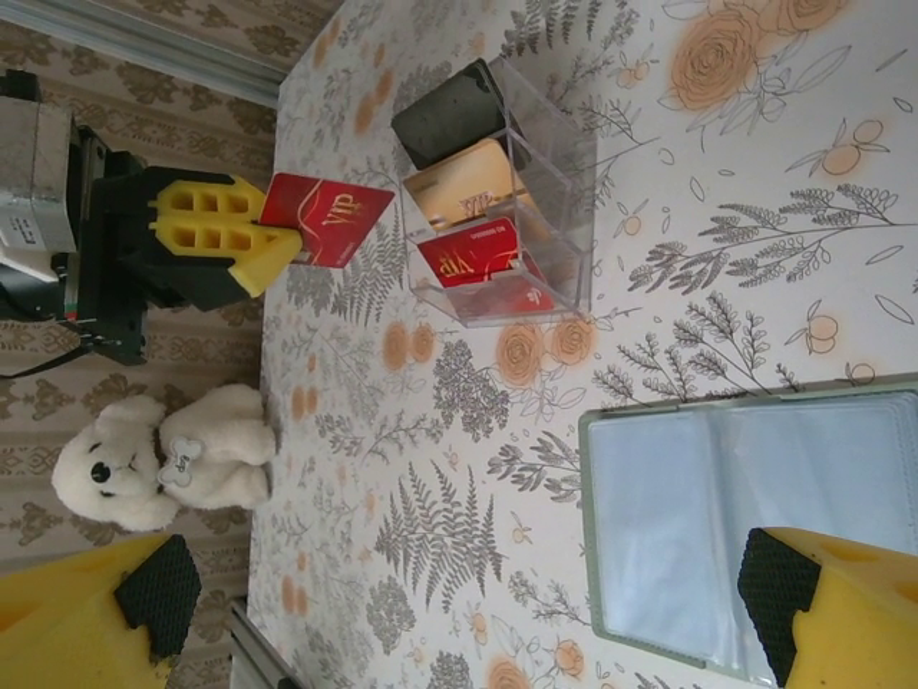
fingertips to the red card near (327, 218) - 21 centimeters
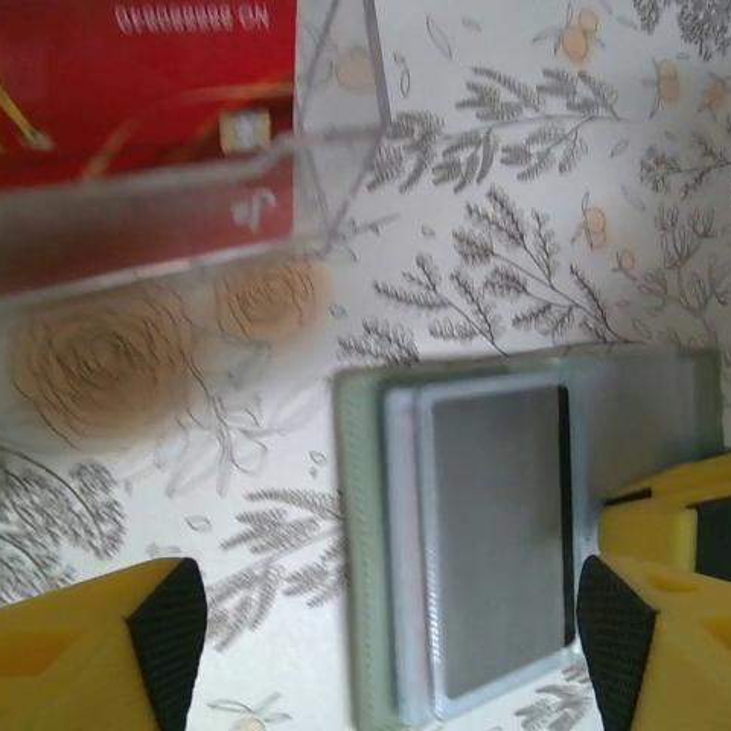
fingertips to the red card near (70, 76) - 10 centimeters
